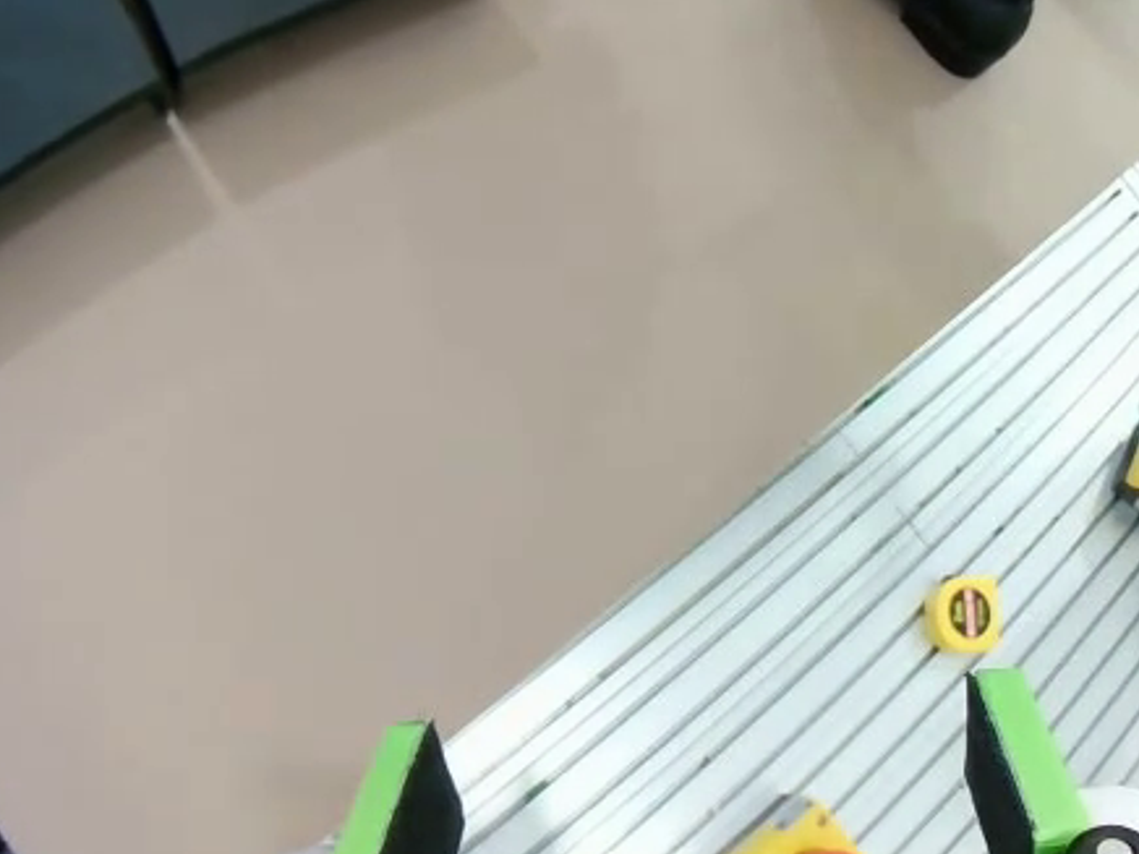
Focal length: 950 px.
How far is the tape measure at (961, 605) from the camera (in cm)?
72.9
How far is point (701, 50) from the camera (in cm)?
62.1
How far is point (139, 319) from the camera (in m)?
0.456
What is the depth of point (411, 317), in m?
0.507
